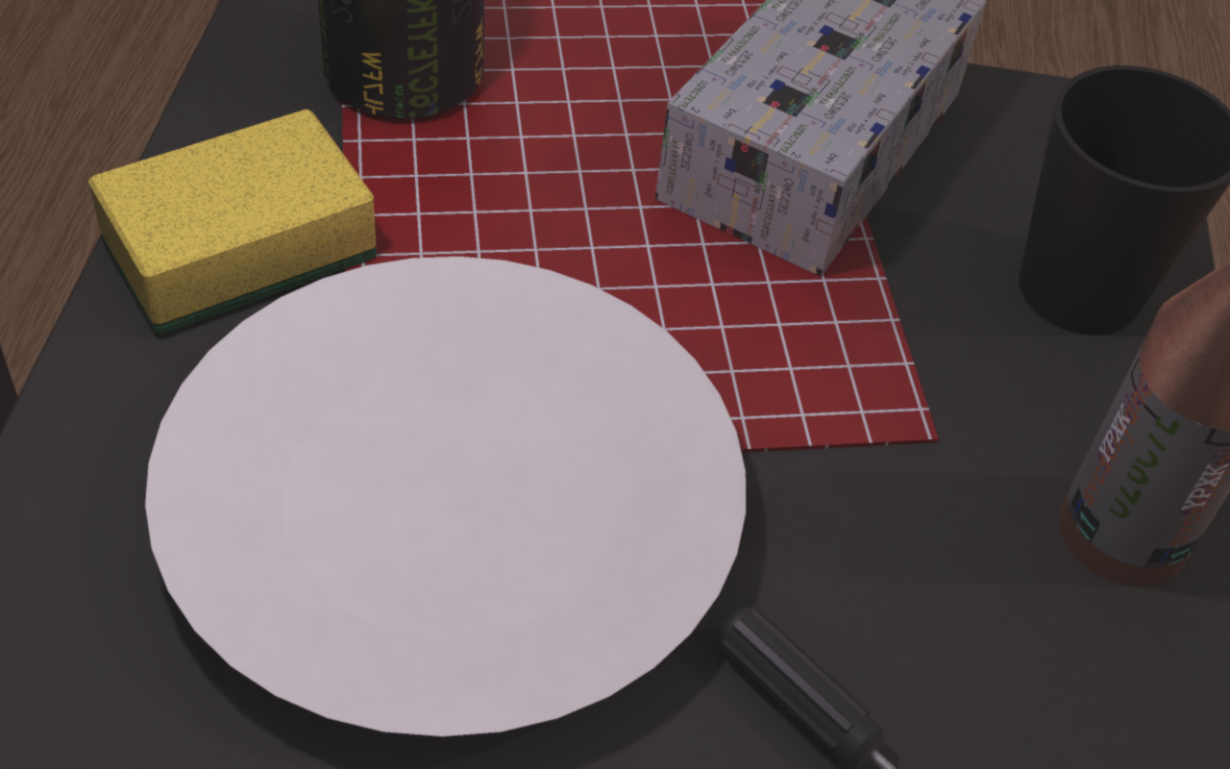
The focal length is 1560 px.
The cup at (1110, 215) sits 0.692 m from the camera.
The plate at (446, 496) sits 0.661 m from the camera.
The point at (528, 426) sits 0.689 m from the camera.
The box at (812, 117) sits 0.747 m from the camera.
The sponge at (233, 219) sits 0.706 m from the camera.
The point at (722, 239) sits 0.780 m from the camera.
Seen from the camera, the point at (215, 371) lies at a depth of 0.672 m.
